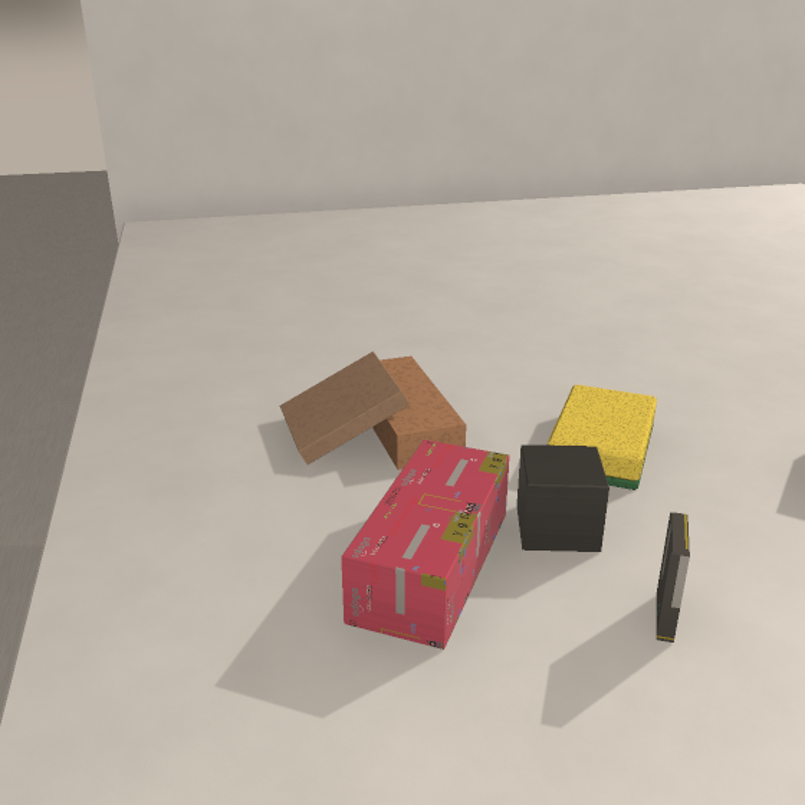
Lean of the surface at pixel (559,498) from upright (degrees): 0°
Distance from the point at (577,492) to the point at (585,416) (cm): 12.2 centimeters
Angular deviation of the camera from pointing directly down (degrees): 63°
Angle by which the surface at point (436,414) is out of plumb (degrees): 90°
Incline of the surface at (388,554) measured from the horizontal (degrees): 0°
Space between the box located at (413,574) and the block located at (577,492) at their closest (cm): 0.7 centimeters
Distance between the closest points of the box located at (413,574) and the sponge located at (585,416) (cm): 5.7 centimeters
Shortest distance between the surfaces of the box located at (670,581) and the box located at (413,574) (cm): 9.2 centimeters
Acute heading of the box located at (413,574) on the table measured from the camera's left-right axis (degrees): 70°
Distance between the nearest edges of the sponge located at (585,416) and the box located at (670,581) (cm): 10.1 centimeters
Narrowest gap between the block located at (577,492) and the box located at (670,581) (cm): 4.2 centimeters
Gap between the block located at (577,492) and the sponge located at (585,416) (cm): 2.9 centimeters
